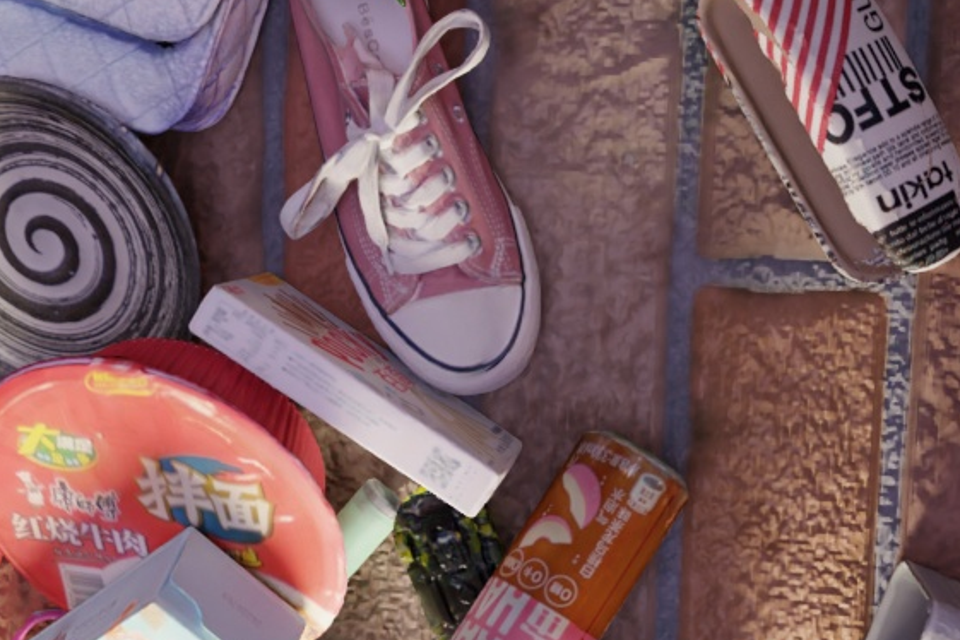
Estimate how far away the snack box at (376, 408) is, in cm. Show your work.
Opposite edges: (210, 288), (500, 483)
Physical size ~ 16.5 cm
Apparent size = sqrt((500 - 210)**2 + (483 - 288)**2) = 349 px
Focal length ~ 1570 px
Depth = focal length * physical size / apparent size = 1570 * 16.5 / 349 = 74.2 cm
